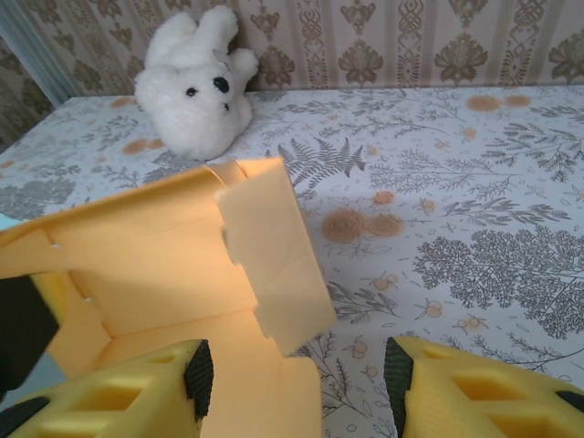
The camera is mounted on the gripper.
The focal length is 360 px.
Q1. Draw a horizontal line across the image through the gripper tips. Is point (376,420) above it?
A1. no

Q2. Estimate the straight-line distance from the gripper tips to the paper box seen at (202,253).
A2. 14.6 centimetres

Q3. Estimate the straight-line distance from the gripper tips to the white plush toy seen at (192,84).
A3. 41.6 centimetres

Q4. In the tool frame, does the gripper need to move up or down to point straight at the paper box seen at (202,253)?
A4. down

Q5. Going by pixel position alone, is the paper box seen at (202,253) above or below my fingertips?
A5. above

